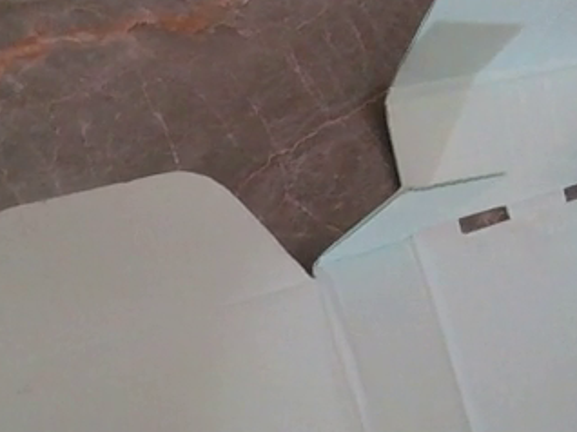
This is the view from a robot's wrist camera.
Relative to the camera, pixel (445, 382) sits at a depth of 8.4 inches.
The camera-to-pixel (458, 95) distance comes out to 9.2 inches.
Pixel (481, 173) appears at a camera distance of 9.2 inches.
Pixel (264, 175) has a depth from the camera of 8.0 inches.
